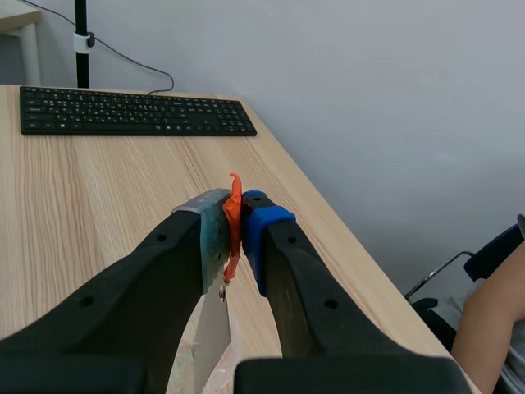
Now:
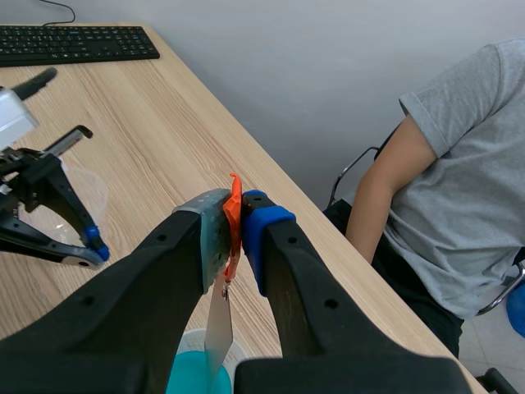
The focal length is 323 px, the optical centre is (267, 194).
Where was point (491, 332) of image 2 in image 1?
out of view
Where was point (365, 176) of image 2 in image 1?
[475, 296]
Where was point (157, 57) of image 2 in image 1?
[254, 134]
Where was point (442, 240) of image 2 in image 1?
out of view
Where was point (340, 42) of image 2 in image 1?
[444, 139]
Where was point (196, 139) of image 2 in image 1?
hidden
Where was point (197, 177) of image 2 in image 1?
hidden
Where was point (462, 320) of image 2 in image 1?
out of view
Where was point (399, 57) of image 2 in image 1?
[508, 161]
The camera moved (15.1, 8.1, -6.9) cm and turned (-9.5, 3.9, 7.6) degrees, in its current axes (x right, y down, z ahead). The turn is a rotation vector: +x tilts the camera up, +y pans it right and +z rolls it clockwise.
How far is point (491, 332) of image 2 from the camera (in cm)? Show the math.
Same point in image 1: out of view, so can't triangulate
Estimated depth ≈ 147.5 cm
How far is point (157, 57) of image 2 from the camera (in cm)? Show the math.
Same point in image 1: (254, 134)
Lens distortion: small
Without the rotation = (254, 134) rotated by (9.5, -3.9, -7.6) degrees = (219, 80)
Shift in x = 219 - 157 = 62 px
Pixels from centre = 219 - 267 = -48 px
Depth = (focal length · move right - pixels from centre · move ahead) / shift = (323 · 15.1 - (-48) · (-6.9)) / 62 = (4877.3 - 331.2) / 62 = 4546.1 / 62 = 73.3 cm
